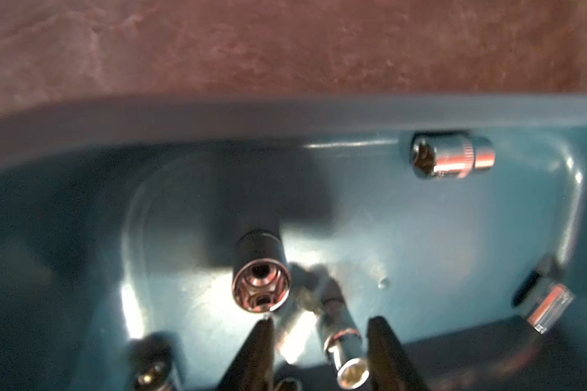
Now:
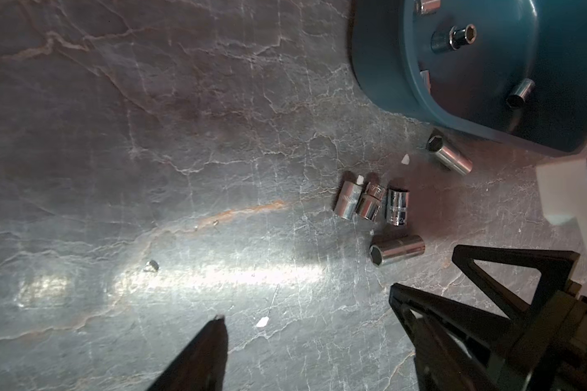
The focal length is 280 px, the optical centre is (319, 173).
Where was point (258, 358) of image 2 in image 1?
out of view
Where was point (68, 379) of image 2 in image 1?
out of view
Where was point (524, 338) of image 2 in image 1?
moved
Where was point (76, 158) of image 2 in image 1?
out of view
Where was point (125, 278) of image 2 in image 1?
out of view
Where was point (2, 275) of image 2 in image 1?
out of view
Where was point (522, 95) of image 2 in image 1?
[540, 324]
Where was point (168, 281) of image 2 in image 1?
out of view
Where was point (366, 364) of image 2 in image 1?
out of view
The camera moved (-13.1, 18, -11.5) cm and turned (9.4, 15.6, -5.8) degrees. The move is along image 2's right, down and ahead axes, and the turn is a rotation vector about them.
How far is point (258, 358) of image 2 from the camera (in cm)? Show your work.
In image 1: out of view, so can't triangulate
Depth by eye ~ 19.2 cm
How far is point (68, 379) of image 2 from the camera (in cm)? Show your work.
In image 1: out of view, so can't triangulate
Depth by eye ~ 14.1 cm
